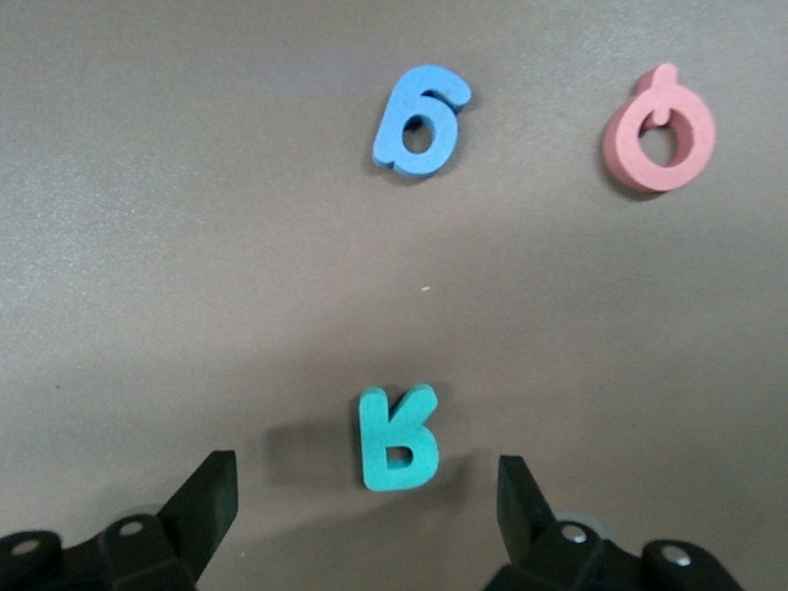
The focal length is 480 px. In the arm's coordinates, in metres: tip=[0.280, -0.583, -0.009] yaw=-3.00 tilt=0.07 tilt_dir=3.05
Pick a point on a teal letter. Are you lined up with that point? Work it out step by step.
Teal letter: at (398, 437)
Where the gripper would land: (367, 481)
Error right in the picture ≈ 0.011 m
Error up in the picture ≈ 0.020 m
Picture right, in the arm's axes = (cos(yaw), sin(yaw)) = (cos(-3.00), sin(-3.00)) = (-0.990, -0.141)
Picture up, in the arm's axes = (-sin(yaw), cos(yaw)) = (0.141, -0.990)
Move = error right · picture right + error up · picture up = 0.011 · (-0.990, -0.141) + 0.020 · (0.141, -0.990) = (-0.008, -0.021) m
New position = tip + move = (0.280, -0.583) + (-0.008, -0.021) = (0.272, -0.604) m
Distance to move = √((-0.008)² + (-0.021)²) = 0.022 m
Lined up (within 0.02 m)? 0.022 ≥ 0.02, so no
